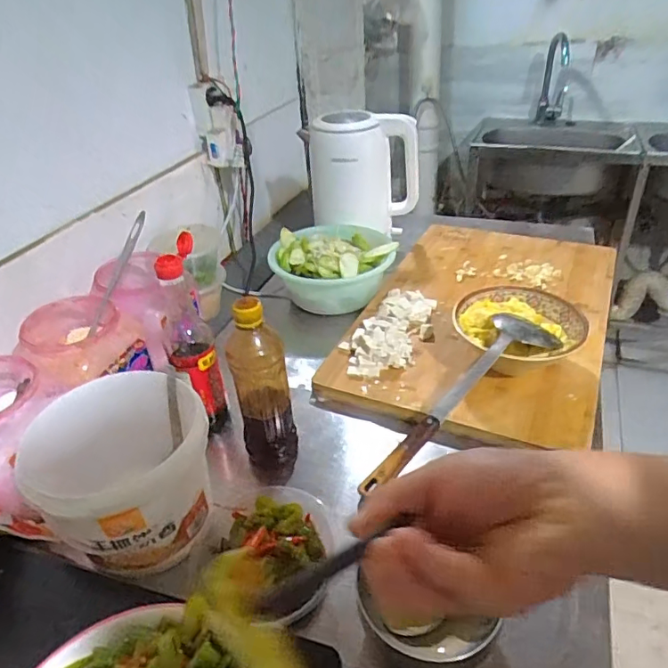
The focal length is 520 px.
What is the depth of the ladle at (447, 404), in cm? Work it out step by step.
Opposite edges: (358, 490), (554, 335)
True span ≈ 30.4 cm
Span in the image = √((554 − 358)² + (490 − 335)²) = 250 px
Depth = focal length × true span / span in the image = 520 × 30.4 / 250 = 63.2 cm
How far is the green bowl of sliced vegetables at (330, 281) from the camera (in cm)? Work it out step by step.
Opposite edges: (267, 257), (396, 257)
True span ≈ 23.0 cm
Span in the image = 396 − 267 = 129 px
Depth = focal length × true span / span in the image = 520 × 23.0 / 129 = 92.7 cm
